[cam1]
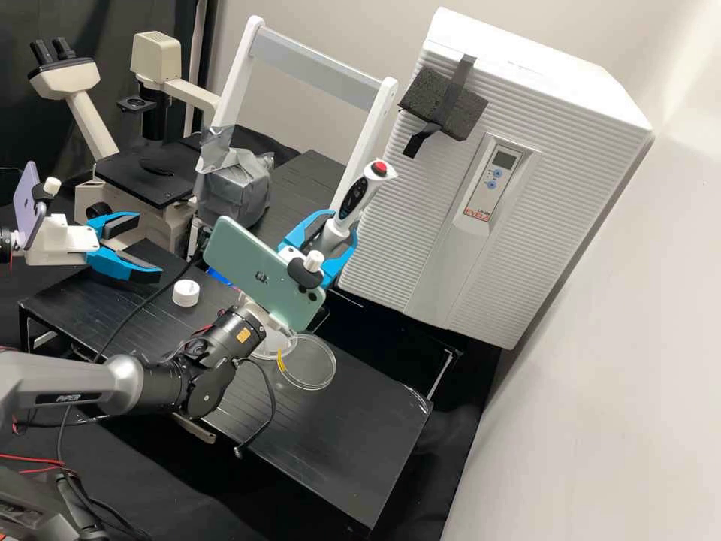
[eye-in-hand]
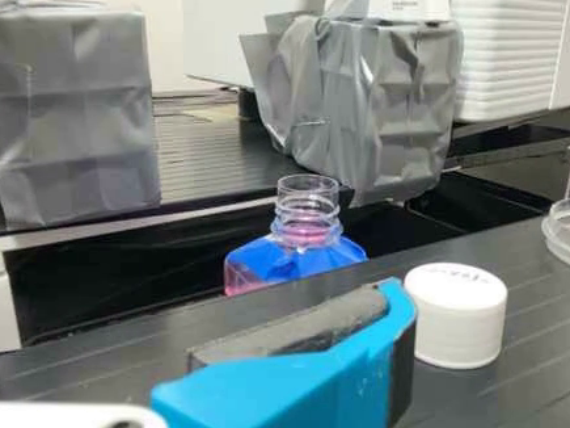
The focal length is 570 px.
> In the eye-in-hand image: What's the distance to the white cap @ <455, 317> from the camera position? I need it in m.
I'd say 0.202 m.
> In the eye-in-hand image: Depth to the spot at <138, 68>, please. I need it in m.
Depth: 0.337 m.
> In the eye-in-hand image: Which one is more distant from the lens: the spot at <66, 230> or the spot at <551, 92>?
The more distant is the spot at <551, 92>.
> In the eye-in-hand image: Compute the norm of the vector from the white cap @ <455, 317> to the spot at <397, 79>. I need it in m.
approx 0.231 m
